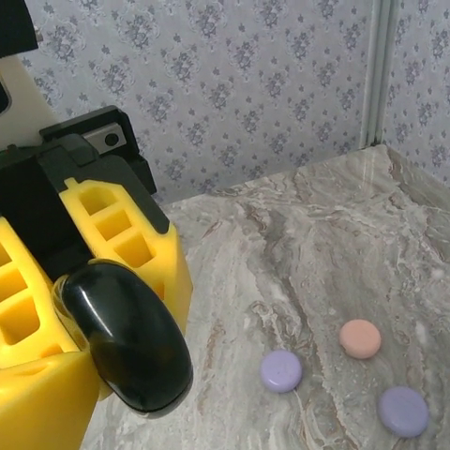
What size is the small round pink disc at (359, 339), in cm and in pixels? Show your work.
True size ≈ 4.8 cm
Edges: (339, 339), (380, 339)
Apparent size = 380 - 339 = 41 px
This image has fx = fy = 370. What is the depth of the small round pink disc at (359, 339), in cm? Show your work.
Distance from the camera = focal length · true size / apparent size = 370 · 4.8 / 41 = 43.3 cm
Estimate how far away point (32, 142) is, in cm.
14.7
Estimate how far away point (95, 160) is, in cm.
13.5
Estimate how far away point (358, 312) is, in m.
0.49
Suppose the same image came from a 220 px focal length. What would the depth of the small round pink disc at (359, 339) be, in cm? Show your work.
Distance from the camera = focal length · true size / apparent size = 220 · 4.8 / 41 = 25.8 cm
